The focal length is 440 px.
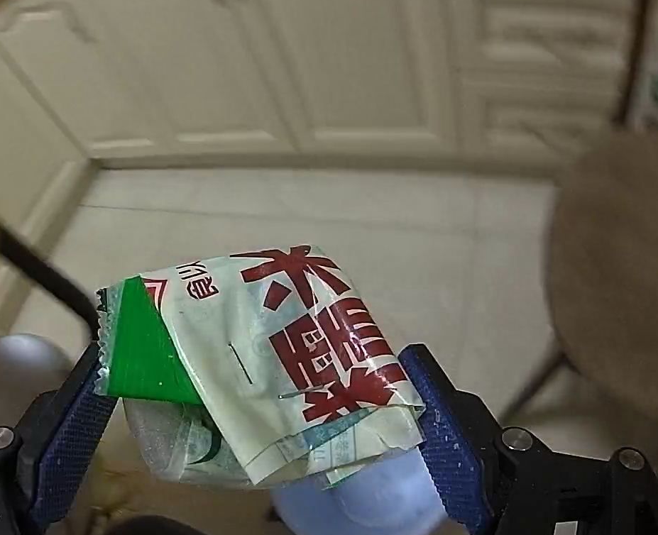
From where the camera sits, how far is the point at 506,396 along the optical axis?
2.472 feet

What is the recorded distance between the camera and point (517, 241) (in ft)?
2.95

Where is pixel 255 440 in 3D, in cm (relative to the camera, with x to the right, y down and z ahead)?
(-1.5, 3.7, 8.8)

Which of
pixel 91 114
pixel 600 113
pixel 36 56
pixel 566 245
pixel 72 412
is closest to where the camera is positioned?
pixel 72 412

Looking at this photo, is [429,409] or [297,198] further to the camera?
[297,198]

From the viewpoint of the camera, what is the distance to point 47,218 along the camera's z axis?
46.32 inches

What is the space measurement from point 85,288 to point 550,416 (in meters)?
1.21

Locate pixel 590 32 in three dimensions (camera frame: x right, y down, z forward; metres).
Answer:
(0.483, -0.390, 0.590)

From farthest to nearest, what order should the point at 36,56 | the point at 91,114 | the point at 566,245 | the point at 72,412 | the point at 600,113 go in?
the point at 91,114 > the point at 36,56 > the point at 600,113 > the point at 566,245 > the point at 72,412

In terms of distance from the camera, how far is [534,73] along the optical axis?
706 mm

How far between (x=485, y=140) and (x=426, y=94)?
0.581ft

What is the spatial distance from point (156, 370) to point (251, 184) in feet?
3.62

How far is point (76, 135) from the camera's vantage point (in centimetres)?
121.0

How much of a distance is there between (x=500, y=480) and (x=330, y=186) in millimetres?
1048

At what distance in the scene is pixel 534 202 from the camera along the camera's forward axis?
932 millimetres

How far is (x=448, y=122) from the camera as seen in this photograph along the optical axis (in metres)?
0.88

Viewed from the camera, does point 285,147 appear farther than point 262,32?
Yes

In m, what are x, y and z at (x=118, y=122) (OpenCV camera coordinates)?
(-0.606, -0.424, 1.118)

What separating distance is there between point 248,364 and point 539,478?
0.07 m

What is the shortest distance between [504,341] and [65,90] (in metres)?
1.29

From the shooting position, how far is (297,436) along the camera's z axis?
0.297 ft

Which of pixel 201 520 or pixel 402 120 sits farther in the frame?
pixel 402 120

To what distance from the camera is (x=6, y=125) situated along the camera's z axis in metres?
0.97
